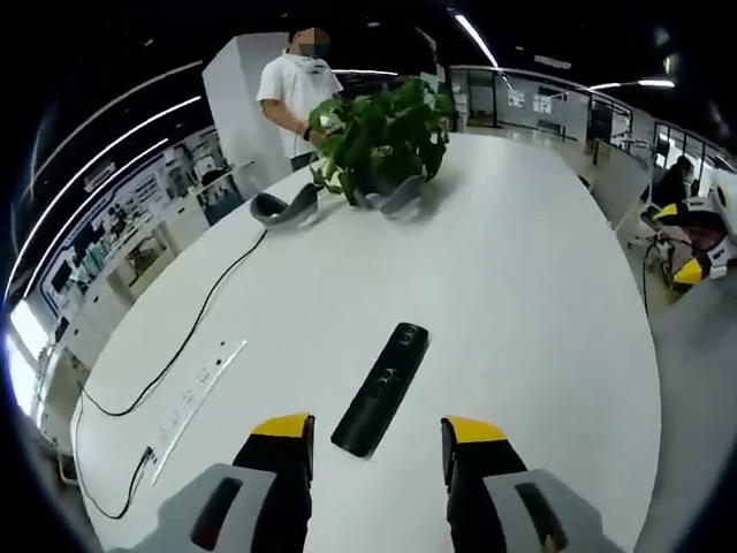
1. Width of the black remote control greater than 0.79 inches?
Yep
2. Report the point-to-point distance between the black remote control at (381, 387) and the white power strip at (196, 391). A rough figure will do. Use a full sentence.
Measured point to point, the black remote control and the white power strip are 10 inches apart.
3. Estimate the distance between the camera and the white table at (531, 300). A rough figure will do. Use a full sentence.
From the lens, the white table is about 11 inches away.
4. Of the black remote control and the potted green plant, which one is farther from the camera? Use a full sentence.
Comparing the black remote control and the potted green plant, the more distant object is the potted green plant.
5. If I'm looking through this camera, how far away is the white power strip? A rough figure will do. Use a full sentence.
The white power strip lies at roughly 10 inches from the camera.
